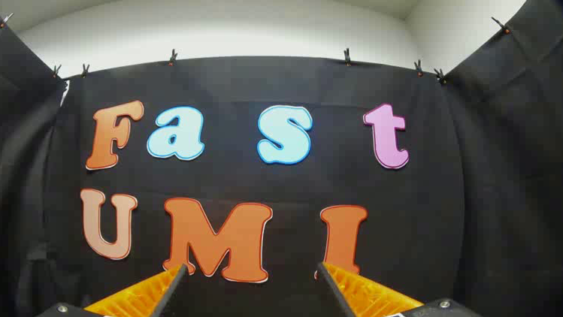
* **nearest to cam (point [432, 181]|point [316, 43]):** point [432, 181]
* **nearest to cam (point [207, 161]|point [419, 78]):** point [207, 161]
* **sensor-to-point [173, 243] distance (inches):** 27
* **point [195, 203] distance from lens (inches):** 28
